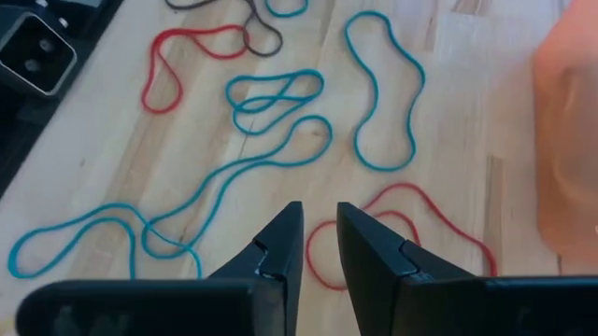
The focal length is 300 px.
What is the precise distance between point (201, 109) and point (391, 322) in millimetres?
202

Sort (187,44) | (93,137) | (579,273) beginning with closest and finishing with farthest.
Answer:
(579,273)
(93,137)
(187,44)

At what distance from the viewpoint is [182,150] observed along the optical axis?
0.712ft

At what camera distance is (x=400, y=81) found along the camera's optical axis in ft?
0.762

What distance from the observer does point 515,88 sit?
0.227 meters

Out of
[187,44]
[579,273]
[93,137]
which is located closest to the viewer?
[579,273]

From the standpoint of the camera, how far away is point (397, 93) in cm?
22.8

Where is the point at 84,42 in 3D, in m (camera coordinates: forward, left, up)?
(0.252, 0.178, 0.103)

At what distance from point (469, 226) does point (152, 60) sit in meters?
0.264

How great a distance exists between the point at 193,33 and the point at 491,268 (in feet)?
0.914

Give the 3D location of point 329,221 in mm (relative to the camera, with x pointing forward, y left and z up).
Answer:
(196, -20, -36)

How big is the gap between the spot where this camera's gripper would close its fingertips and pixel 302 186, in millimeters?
96

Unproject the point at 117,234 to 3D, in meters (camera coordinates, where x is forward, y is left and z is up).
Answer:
(0.197, 0.117, -0.045)

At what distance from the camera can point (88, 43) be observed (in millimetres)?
253

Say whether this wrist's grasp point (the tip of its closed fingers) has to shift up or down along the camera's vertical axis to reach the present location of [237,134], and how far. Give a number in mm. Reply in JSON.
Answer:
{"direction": "up", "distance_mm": 41}

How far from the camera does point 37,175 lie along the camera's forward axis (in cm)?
21.3

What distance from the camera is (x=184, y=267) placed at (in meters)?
0.188

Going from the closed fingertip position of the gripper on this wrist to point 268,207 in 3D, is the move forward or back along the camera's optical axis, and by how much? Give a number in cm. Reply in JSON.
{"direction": "forward", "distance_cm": 9.1}

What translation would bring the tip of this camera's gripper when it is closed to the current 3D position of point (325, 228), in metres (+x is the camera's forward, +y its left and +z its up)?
(0.085, -0.007, -0.021)

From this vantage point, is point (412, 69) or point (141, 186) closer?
point (141, 186)

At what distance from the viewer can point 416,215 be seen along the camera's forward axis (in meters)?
0.195

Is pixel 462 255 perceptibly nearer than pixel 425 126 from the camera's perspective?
Yes

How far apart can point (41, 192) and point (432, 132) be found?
0.276 m

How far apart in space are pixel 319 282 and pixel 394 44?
7.51 inches

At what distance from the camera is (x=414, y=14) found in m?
0.256

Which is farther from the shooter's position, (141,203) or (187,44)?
(187,44)

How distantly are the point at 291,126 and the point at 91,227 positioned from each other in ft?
0.491
